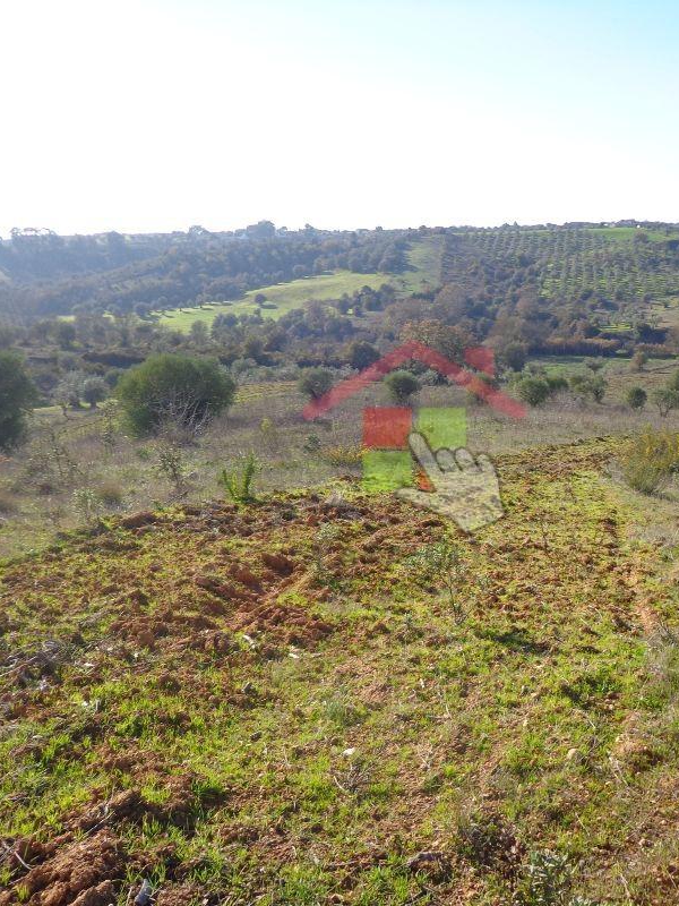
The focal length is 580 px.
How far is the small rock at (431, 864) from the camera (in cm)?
295.1
